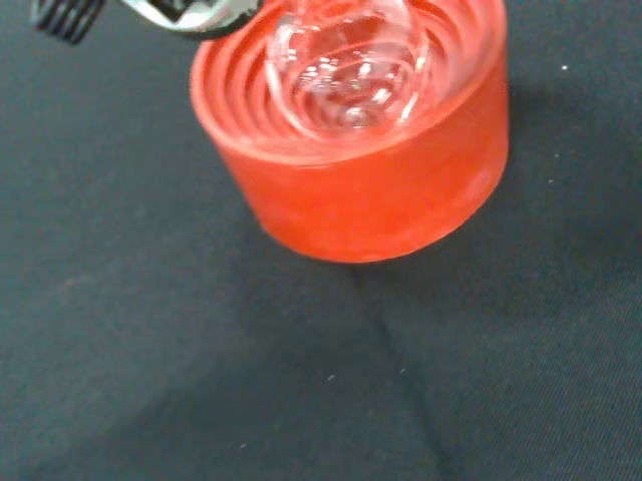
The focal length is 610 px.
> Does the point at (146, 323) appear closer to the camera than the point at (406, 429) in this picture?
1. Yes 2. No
2
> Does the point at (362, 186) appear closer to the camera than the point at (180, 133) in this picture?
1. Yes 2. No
1
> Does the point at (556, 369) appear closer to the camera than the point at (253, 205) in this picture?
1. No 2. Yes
2
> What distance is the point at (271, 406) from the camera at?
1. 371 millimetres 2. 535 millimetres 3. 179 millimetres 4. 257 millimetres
3
